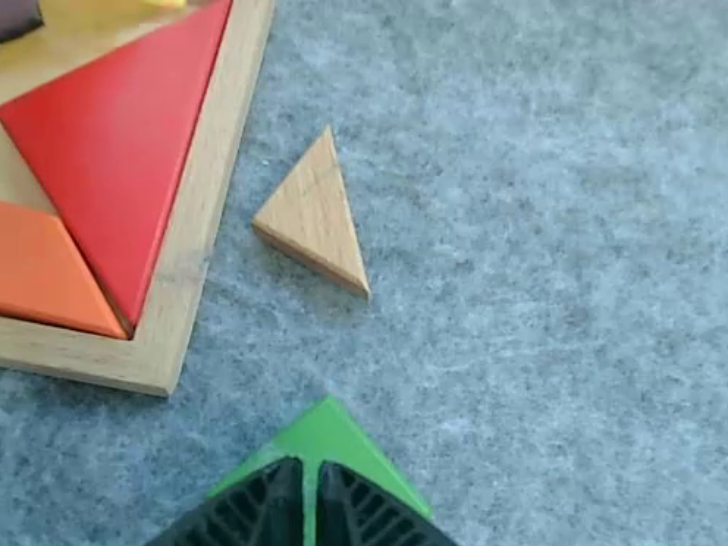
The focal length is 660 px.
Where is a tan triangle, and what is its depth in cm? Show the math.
Pixel: (306, 220)
Edge pixels: (256, 234), (349, 212)
Size in the image = √((349 − 256)² + (234 − 212)²) = 96 px
Real size ≈ 2.3 cm
Depth = focal length × real size / size in the image = 660 × 2.3 / 96 = 15.8 cm
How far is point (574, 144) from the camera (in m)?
0.182
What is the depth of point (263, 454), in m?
0.143
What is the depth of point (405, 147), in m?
0.179
